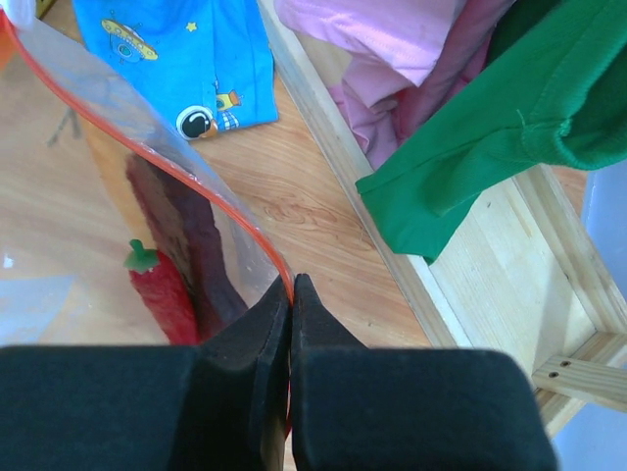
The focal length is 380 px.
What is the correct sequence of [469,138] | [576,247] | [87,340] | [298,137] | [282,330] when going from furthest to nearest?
[576,247]
[298,137]
[87,340]
[469,138]
[282,330]

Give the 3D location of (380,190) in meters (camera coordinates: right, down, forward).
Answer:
(0.056, -0.033, 0.304)

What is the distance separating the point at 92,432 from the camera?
0.095ft

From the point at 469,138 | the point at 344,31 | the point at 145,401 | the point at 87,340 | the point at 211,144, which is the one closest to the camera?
the point at 145,401

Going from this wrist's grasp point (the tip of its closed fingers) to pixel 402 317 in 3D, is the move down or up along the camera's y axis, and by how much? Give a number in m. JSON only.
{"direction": "down", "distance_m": 0.077}

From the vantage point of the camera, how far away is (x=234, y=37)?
415 mm

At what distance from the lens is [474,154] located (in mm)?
206

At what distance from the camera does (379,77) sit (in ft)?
0.965

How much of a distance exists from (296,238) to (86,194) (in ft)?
0.688

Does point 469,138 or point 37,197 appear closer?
point 469,138

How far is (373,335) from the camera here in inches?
16.72

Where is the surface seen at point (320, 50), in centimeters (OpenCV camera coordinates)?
(1.2, -21.5, 44.8)

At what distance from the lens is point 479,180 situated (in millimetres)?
218

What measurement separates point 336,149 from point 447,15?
0.688 feet

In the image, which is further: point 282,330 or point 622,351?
point 622,351

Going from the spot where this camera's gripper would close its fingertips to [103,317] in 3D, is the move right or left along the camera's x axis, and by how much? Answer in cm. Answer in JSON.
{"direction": "left", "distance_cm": 18.6}

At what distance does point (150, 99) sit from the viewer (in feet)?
1.196

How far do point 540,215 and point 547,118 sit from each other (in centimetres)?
40.4

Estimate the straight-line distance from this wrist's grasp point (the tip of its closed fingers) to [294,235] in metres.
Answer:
0.266

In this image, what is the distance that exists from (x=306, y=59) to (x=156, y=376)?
40.4cm

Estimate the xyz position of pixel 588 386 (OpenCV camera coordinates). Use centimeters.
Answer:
(30.3, 16.7, 41.1)

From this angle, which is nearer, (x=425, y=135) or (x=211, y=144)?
(x=425, y=135)

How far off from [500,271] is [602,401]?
167 millimetres

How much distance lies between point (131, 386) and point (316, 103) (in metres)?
0.390

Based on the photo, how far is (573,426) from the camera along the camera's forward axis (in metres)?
0.489

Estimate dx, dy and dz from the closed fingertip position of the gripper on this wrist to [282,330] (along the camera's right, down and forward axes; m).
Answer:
(0.000, 0.004, -0.058)

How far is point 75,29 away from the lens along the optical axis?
37.8 cm
